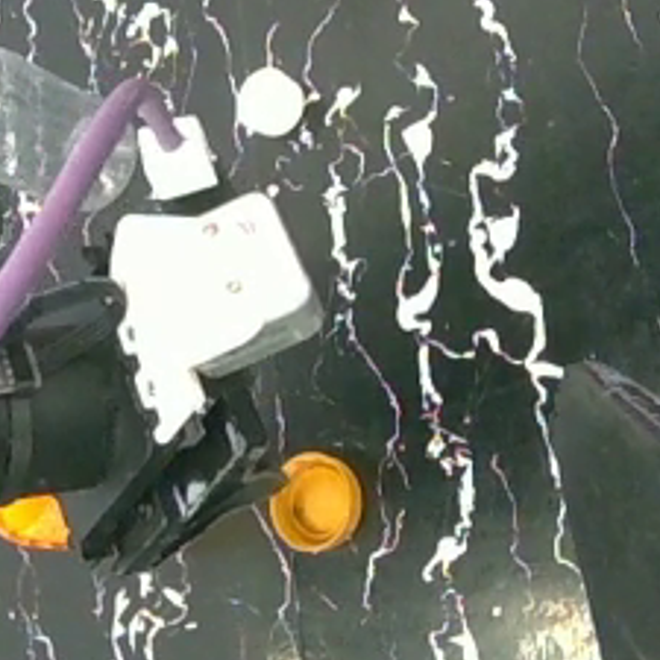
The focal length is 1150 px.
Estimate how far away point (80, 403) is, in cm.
36.7
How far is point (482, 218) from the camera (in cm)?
48.2
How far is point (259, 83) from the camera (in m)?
0.573
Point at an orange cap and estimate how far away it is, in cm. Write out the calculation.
Location: (318, 508)
Endpoints: (299, 548), (335, 459)
Size in the image = sqrt((335 - 299)**2 + (548 - 459)**2) = 96 px
True size ~ 4.1 cm
Depth = focal length * true size / size in the image = 1150 * 4.1 / 96 = 49.1 cm
